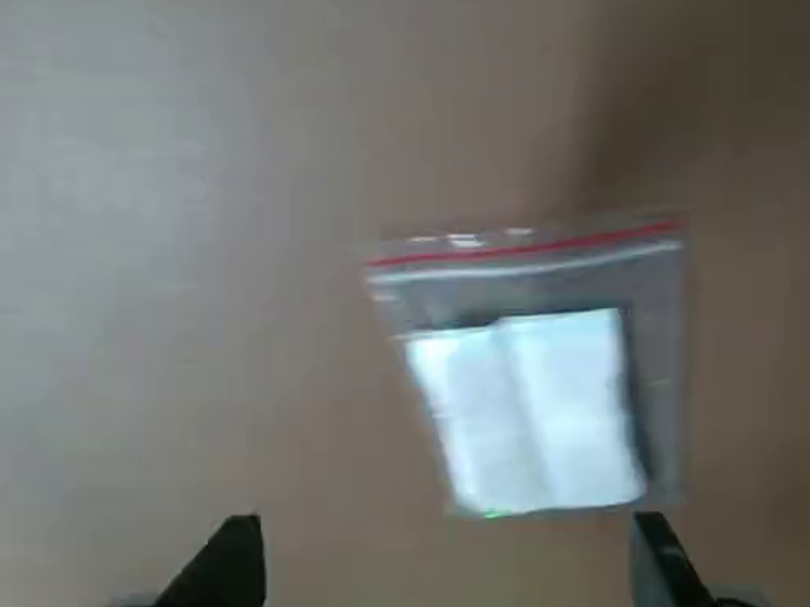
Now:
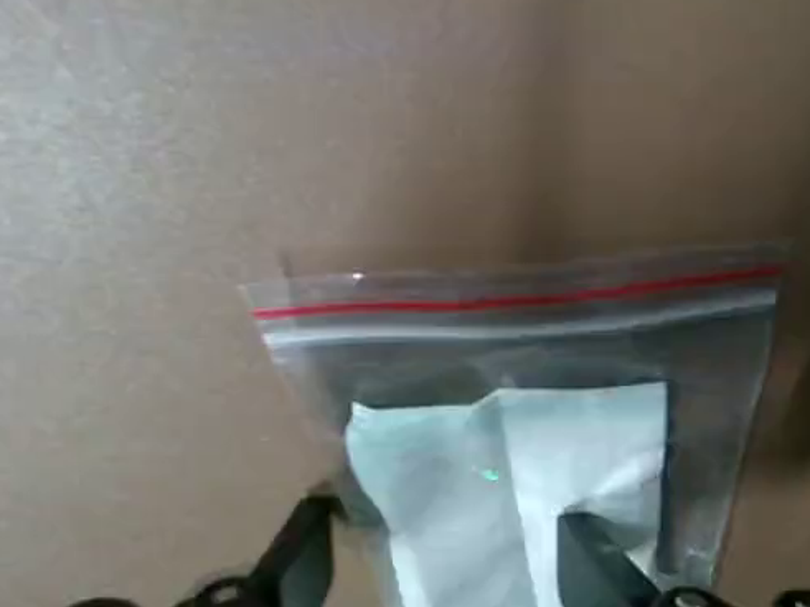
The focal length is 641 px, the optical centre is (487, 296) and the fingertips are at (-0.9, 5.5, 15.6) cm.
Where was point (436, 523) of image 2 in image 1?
[474, 417]
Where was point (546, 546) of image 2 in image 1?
[551, 437]
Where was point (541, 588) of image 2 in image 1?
[553, 474]
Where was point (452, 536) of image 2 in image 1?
[486, 427]
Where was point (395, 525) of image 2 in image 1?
[450, 417]
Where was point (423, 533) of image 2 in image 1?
[468, 423]
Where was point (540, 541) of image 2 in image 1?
[545, 432]
